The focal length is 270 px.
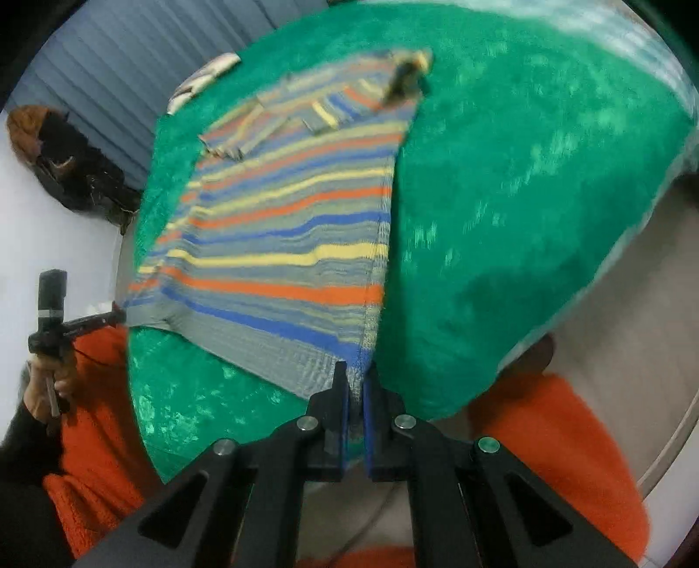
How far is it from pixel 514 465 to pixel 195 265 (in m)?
0.337

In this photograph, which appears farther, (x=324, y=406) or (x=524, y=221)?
(x=524, y=221)

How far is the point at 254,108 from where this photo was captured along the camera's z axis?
0.398 meters

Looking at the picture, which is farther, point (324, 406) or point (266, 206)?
point (266, 206)

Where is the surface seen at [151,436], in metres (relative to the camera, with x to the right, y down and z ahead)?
(-0.219, 0.149, 0.203)

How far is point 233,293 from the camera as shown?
231 mm

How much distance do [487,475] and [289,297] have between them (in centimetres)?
17.3

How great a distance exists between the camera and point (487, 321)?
0.514 feet

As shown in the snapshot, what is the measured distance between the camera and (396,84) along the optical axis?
254 mm

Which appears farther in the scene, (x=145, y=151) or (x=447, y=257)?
(x=145, y=151)

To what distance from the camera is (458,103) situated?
21.8cm

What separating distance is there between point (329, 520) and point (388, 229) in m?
0.829

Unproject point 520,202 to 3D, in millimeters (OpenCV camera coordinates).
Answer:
(122, -70, 157)

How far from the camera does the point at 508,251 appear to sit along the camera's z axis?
0.498 feet

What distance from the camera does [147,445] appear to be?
202 millimetres

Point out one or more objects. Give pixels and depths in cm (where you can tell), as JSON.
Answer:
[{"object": "sweater", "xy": [283, 245], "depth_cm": 22.5}, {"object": "small folded cloth", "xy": [205, 76]}]

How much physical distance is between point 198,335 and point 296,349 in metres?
0.124

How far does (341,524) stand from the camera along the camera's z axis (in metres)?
0.587
